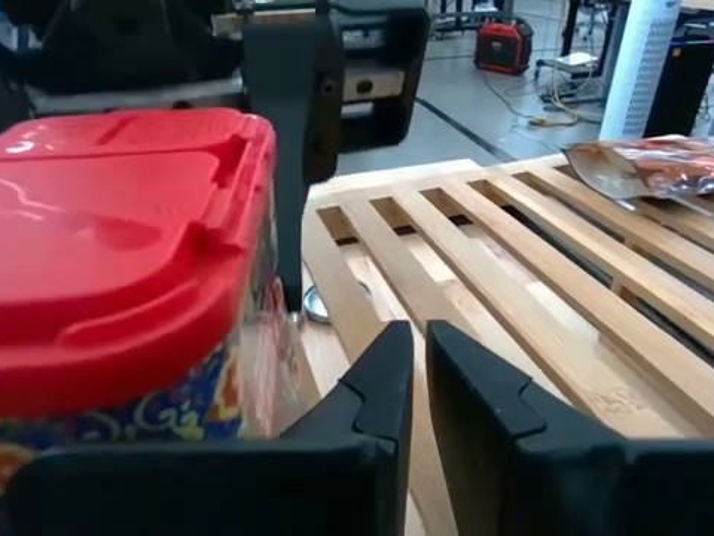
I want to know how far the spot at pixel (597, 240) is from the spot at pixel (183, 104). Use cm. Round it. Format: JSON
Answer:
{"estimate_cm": 17}
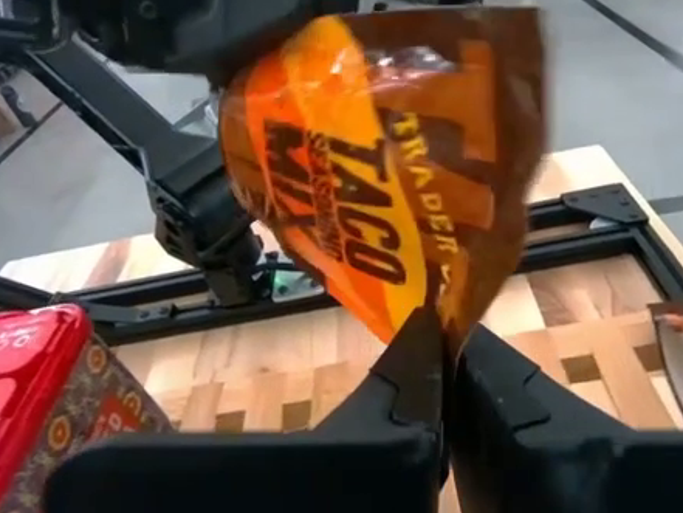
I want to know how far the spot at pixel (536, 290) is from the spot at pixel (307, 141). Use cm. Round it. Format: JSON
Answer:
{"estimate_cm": 37}
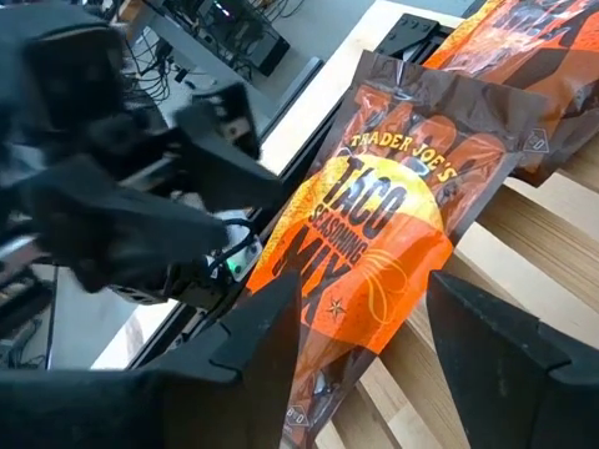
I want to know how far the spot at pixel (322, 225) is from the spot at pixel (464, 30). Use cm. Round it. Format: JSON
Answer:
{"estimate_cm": 10}
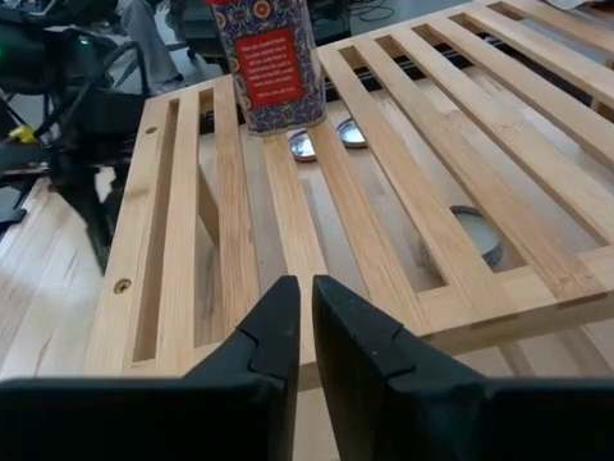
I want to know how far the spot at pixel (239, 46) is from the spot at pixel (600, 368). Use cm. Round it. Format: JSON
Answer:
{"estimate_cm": 29}
